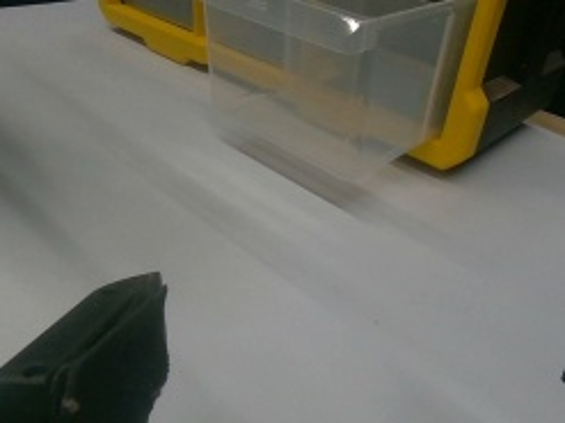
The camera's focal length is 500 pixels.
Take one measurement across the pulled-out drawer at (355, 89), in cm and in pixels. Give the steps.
True size ≈ 13.5 cm
Endpoints: (213, 89), (449, 89)
Apparent size = 449 − 213 = 236 px
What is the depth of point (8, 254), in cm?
22.4
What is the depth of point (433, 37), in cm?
24.3
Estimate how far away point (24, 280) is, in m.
0.213
